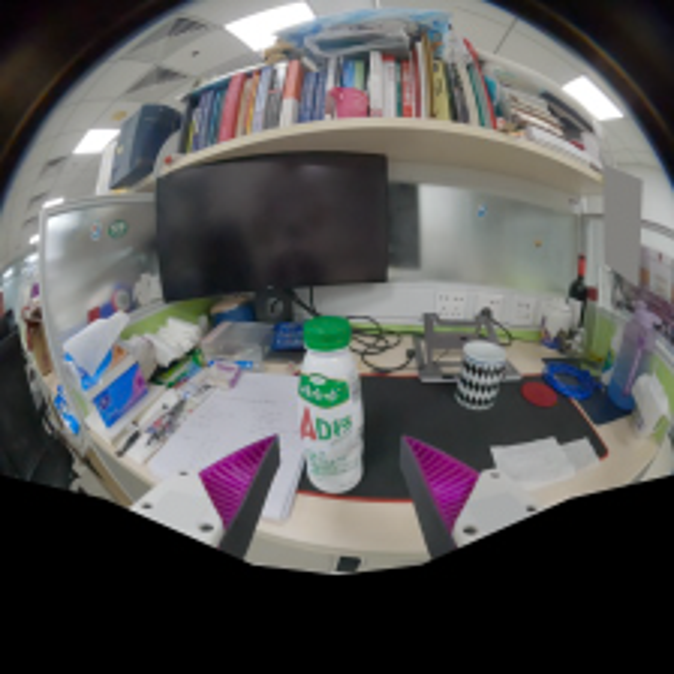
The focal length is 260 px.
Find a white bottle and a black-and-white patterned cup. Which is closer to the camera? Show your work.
White bottle: pixel (332, 413), depth ≈ 21.0 cm
Black-and-white patterned cup: pixel (485, 374), depth ≈ 35.8 cm
Depths: 21.0 < 35.8
Closer: white bottle
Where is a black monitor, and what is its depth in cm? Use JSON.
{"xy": [275, 227], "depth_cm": 53.9}
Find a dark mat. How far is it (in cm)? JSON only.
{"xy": [507, 419], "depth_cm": 34.8}
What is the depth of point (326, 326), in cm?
20.7
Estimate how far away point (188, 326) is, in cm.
52.6
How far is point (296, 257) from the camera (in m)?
0.574
